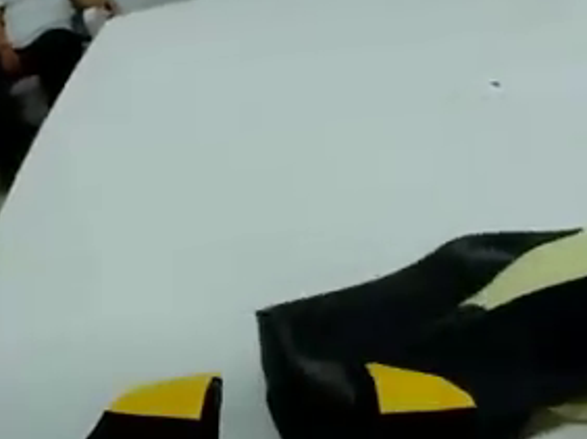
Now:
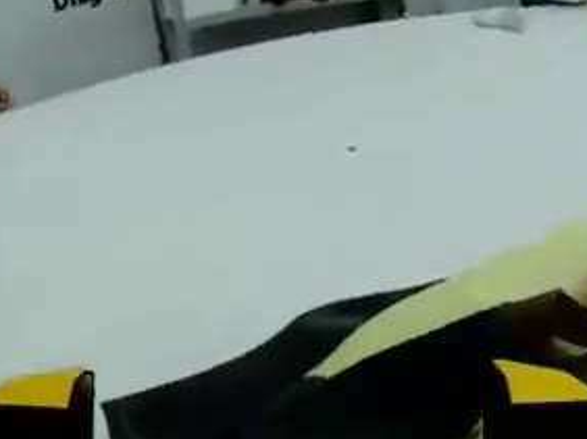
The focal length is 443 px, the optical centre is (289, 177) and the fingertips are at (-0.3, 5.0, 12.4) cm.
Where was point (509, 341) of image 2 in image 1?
out of view
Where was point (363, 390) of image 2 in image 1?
[518, 327]
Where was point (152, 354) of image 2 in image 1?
[268, 274]
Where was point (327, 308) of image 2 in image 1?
[474, 239]
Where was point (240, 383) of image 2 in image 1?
[394, 301]
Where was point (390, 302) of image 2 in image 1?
[538, 242]
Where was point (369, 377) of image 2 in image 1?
[522, 316]
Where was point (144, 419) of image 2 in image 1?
[303, 329]
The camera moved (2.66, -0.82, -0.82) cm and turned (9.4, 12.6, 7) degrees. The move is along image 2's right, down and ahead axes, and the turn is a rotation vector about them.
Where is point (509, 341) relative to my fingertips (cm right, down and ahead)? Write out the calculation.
Same point in image 1: out of view, so can't triangulate
Depth by eye ≈ 15.6 cm
Right of the camera ≈ 9.0 cm
Down from the camera ≈ 6.7 cm
Offset = (right, down, depth) - fingertips = (9.0, 6.7, 15.6) - (-0.3, 5.0, 12.4) = (9.3, 1.7, 3.2) cm
Between the fingers? no
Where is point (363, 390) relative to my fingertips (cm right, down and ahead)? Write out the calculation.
Same point in image 1: (518, 327)
Lens distortion: too large to triangulate
Depth by eye ≈ 17.2 cm
Right of the camera ≈ 3.2 cm
Down from the camera ≈ 9.1 cm
Offset = (right, down, depth) - fingertips = (3.2, 9.1, 17.2) - (-0.3, 5.0, 12.4) = (3.5, 4.1, 4.8) cm
Between the fingers? no
